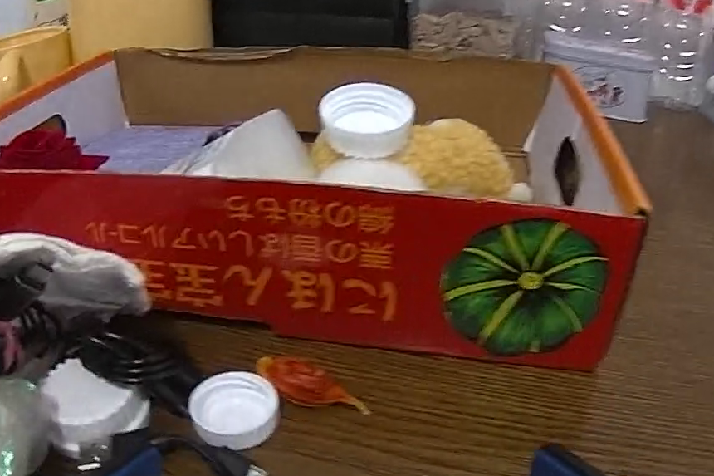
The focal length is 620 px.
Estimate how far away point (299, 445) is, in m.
0.204
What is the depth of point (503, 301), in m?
0.220
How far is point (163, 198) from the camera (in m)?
0.217
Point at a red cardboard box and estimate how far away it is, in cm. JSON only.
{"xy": [488, 279], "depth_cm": 21.5}
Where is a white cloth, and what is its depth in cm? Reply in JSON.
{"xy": [87, 279], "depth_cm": 19.1}
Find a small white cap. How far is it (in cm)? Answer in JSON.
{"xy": [234, 407], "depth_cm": 20.5}
